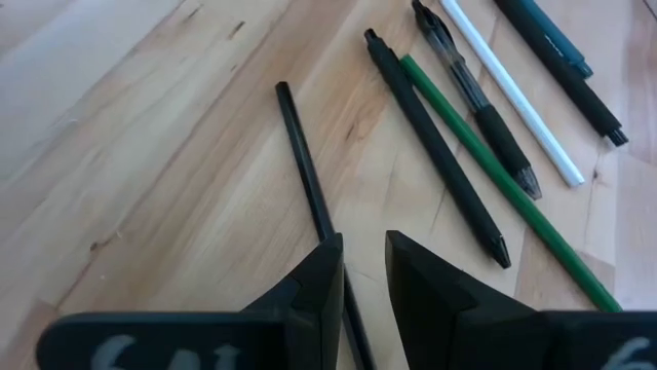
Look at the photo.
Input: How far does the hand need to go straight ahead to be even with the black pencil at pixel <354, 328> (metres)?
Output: ~0.008 m
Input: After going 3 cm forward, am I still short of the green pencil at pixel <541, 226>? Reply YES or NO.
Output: YES
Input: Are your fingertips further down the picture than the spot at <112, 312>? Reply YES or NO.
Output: NO
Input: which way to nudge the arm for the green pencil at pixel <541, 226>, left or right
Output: right
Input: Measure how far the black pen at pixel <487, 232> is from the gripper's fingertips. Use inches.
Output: ~2.9 in
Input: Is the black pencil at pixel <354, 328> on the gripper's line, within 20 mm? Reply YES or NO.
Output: NO
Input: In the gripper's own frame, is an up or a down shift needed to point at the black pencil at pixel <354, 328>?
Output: down
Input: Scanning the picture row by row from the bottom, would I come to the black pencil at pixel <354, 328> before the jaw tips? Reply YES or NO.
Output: YES
